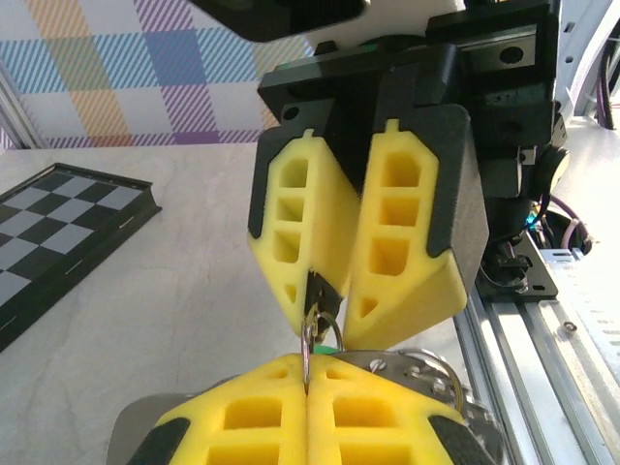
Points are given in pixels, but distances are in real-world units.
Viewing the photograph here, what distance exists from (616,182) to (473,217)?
0.533 m

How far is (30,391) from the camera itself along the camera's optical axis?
32.0 centimetres

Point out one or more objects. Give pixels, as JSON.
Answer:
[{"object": "green key", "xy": [329, 350]}]

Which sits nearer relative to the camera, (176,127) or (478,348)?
(478,348)

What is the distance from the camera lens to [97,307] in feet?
1.269

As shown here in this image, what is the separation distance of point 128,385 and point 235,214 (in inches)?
9.38

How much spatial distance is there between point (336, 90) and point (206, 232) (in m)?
0.368

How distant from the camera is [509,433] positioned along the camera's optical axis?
27.1 cm

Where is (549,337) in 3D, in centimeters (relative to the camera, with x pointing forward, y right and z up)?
(32.6, 21.2, -9.0)

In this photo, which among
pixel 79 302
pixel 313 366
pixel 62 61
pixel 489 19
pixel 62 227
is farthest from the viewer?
pixel 62 61

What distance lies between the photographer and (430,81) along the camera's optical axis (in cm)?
10.3

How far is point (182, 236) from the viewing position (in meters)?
0.465

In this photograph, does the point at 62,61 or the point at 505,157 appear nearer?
the point at 505,157

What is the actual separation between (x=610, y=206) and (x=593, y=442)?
12.28 inches

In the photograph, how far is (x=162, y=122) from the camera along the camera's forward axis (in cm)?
71.5

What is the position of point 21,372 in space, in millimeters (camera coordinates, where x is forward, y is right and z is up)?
(335, -251, -123)

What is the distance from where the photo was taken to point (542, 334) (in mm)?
329

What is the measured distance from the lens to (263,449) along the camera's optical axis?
5.9 cm
